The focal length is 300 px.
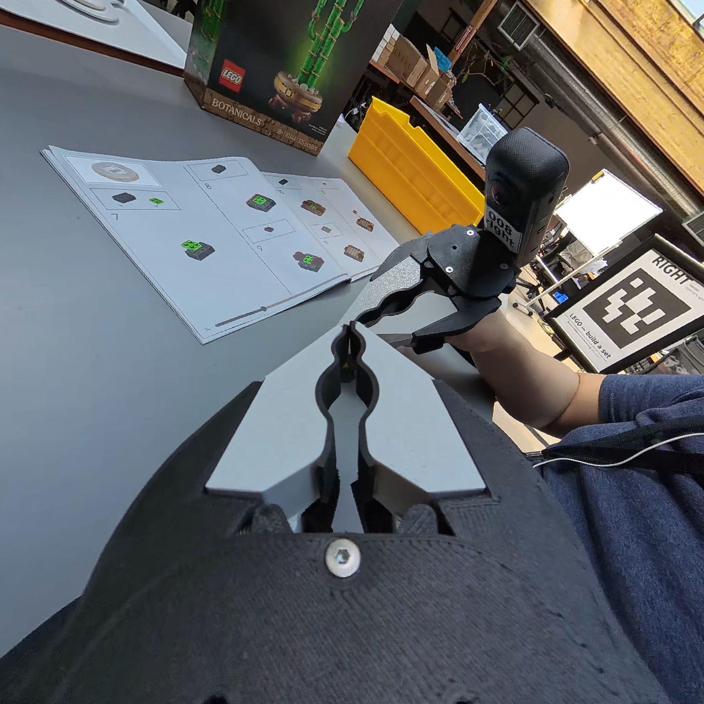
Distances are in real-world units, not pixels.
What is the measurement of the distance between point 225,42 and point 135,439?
0.413m

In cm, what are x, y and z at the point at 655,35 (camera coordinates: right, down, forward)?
(481.4, -502.4, 469.2)

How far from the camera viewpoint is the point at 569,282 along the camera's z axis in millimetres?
3821

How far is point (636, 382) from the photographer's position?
354mm

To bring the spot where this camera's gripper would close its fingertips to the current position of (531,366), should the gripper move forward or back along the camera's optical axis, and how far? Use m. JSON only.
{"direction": "forward", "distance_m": 0.205}

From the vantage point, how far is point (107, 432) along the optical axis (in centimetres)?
14.3

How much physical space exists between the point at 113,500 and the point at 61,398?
0.180ft

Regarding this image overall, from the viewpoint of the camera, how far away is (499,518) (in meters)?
0.059

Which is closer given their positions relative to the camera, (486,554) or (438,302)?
(486,554)

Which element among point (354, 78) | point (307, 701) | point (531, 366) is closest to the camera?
point (307, 701)

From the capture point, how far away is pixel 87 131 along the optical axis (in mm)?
237

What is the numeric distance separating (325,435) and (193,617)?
41mm

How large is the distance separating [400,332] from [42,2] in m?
0.471

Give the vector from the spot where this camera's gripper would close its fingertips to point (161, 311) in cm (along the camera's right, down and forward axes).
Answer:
(-12.3, -1.2, 3.9)

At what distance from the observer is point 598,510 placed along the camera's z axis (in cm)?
23.6

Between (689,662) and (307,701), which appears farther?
(689,662)

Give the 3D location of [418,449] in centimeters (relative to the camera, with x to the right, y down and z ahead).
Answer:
(1.7, 2.4, 7.3)

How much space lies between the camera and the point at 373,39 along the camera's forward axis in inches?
15.11

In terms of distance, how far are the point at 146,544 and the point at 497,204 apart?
0.799 feet

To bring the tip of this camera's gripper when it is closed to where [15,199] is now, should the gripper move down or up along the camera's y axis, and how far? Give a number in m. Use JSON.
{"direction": "up", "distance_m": 0.077}

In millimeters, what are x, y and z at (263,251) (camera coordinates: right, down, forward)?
(-84, -95, 279)

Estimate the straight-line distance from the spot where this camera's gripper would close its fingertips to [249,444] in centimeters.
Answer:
9.0

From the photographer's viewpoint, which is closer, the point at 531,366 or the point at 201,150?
the point at 201,150

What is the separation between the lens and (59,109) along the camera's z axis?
0.761 ft

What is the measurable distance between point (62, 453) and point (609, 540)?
1.124 ft

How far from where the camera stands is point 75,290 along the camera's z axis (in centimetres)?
16.9

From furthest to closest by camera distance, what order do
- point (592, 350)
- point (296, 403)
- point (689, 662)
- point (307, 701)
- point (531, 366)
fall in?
1. point (592, 350)
2. point (531, 366)
3. point (689, 662)
4. point (296, 403)
5. point (307, 701)
